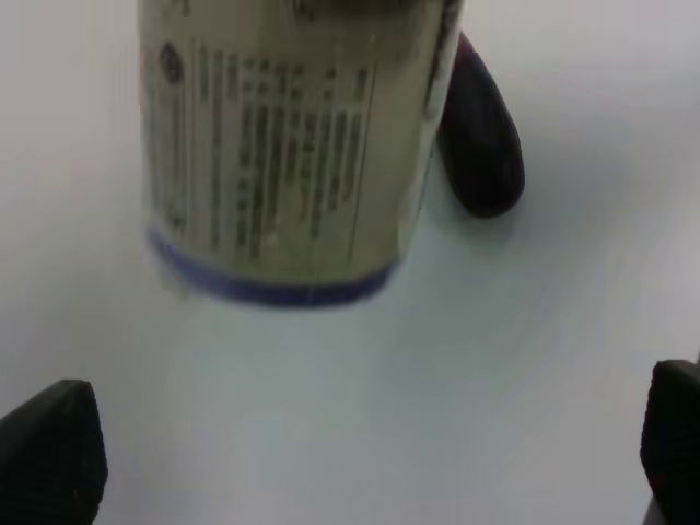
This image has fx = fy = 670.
<question>Say the depth of pixel (405, 404). I need it in mm. A rough figure will do. Answer in JSON.</question>
<answer>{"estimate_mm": 372}</answer>
<question>Work out how far pixel (515, 505) is from the camera's viewpoint. I need it in mm. A rough figure will do. Answer in JSON.</question>
<answer>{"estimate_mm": 354}</answer>
<question>Estimate how far from the lens pixel (4, 137) is. I need it in mm. A rough figure will do. Answer in JSON.</question>
<answer>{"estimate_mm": 438}</answer>
<question>Depth estimate for pixel (501, 55), please. I need it in mm. A rough figure will do. Answer in JSON.</question>
<answer>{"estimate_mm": 420}</answer>
<question>Camera distance of pixel (439, 397), in mm? A rough figure will do. Answer in JSON.</question>
<answer>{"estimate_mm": 371}</answer>
